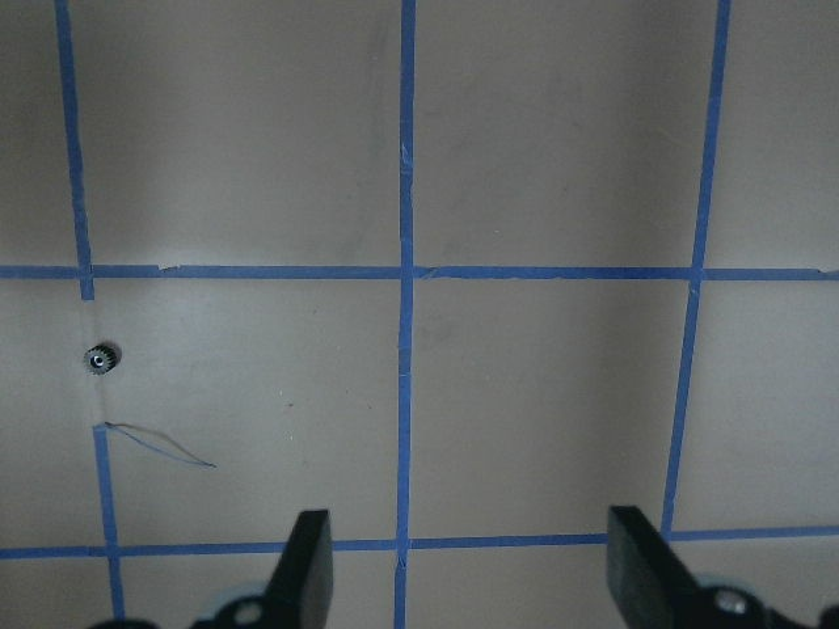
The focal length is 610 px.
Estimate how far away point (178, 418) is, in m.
0.495
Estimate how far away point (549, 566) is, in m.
0.550
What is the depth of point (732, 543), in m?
0.559
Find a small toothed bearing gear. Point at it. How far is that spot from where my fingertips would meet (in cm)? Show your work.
Where the fingertips would meet: pixel (467, 534), depth ≈ 16.0 cm
Small toothed bearing gear: pixel (102, 357), depth ≈ 47.4 cm
Ahead = object depth − fingertip depth = 47.4 − 16.0 = 31.4 cm
Right of the fingertips ≈ -26.0 cm
Down from the fingertips ≈ -2.5 cm
Distance = √(ahead² + right² + down²) = √(31.4² + (-26.0)² + (-2.5)²) = 40.8 cm
